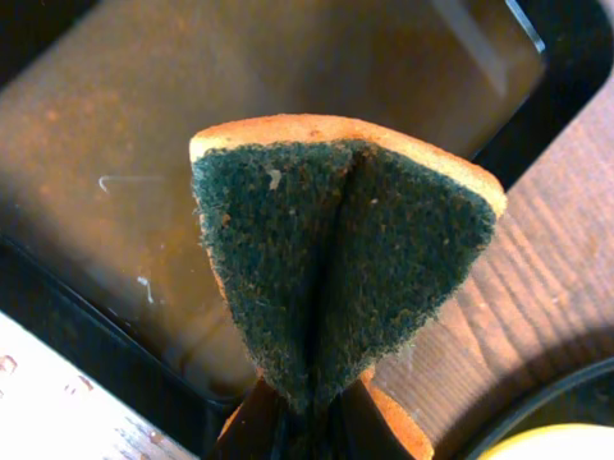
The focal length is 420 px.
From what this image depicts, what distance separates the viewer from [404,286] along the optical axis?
0.067 meters

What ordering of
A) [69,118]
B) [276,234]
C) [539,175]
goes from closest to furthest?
[276,234] < [69,118] < [539,175]

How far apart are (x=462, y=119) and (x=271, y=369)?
192 mm

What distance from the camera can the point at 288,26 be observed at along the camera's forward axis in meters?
0.193

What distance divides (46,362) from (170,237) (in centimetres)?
8.1

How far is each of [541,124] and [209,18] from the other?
0.542ft

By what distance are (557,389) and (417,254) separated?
0.762ft

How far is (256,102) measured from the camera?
19.4 cm

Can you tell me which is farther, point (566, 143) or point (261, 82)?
point (566, 143)

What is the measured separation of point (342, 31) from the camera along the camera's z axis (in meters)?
0.199

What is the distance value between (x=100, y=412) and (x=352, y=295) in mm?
183

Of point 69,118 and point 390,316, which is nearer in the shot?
point 390,316

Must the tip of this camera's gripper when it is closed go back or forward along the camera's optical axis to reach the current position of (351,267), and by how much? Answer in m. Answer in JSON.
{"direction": "back", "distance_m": 0.026}

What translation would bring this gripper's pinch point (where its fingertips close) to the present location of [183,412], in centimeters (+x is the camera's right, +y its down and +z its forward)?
(-5.4, 4.7, 8.8)

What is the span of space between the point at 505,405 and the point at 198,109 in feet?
0.809

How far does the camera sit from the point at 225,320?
0.664 feet

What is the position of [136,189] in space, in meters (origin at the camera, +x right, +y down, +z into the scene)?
(-0.076, -0.018, 0.185)

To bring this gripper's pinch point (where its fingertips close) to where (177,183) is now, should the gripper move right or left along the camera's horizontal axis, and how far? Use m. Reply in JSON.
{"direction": "left", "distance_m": 0.058}

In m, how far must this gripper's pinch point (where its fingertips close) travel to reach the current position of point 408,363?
0.157

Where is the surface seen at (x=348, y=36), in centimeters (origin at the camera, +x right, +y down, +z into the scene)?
(2.0, -9.4, 20.0)

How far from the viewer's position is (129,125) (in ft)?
0.595

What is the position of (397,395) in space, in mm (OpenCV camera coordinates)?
(51, 94, 236)

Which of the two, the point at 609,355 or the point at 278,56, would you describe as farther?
the point at 609,355

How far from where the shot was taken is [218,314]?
0.201 m

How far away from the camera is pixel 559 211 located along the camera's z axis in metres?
0.248

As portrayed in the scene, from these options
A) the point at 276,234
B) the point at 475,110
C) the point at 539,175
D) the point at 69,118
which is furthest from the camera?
the point at 539,175

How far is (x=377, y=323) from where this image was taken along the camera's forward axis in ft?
0.223
